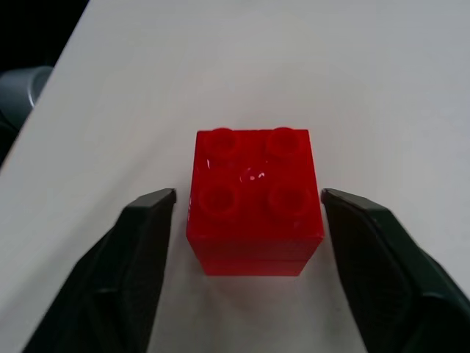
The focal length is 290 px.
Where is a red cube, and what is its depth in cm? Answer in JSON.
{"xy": [255, 224], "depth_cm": 7.6}
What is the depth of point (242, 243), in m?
0.078
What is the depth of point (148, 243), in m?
0.072
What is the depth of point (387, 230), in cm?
6.8
